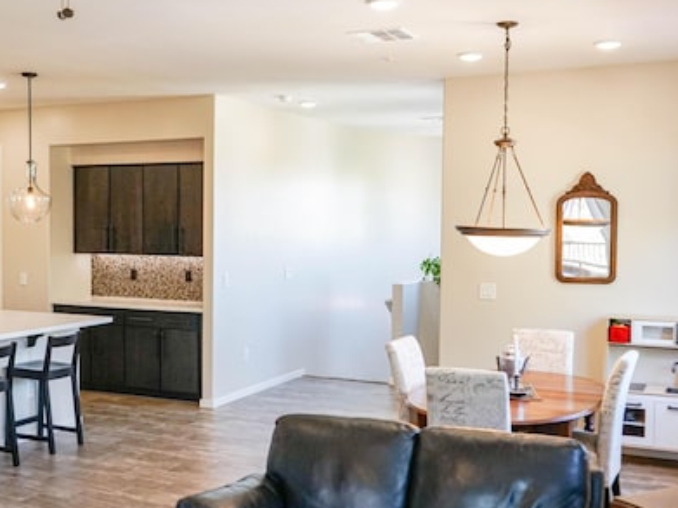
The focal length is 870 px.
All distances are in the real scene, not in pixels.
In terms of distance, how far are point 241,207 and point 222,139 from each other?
69cm

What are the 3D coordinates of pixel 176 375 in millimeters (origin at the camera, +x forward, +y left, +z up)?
(8011, 1518, -1130)

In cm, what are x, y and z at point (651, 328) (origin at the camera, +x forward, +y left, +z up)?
(626, -217, -52)

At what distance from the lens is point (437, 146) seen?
11.3 m

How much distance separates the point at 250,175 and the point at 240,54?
2.46 m

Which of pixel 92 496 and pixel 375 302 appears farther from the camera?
pixel 375 302

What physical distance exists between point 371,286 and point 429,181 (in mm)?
1688

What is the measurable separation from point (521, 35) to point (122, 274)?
5.12 meters

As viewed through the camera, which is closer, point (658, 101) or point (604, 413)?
point (604, 413)

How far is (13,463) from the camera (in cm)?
573

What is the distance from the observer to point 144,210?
27.6ft

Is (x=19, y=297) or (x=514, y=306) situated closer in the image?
(x=514, y=306)

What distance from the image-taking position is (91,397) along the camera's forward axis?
8102 millimetres

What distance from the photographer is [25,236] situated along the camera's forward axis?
28.1 feet

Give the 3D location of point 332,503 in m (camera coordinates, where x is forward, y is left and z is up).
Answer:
(3.43, 0.03, -0.98)

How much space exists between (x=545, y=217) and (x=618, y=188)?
54 centimetres

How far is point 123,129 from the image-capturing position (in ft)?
26.7

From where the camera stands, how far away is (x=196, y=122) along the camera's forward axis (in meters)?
7.78

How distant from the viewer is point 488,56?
5958mm

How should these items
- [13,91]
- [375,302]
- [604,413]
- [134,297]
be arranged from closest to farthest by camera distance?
[604,413]
[13,91]
[134,297]
[375,302]

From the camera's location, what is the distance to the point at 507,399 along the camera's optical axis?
4.08 m

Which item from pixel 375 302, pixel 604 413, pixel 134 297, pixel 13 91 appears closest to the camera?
pixel 604 413

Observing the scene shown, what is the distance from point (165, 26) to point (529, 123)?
291cm
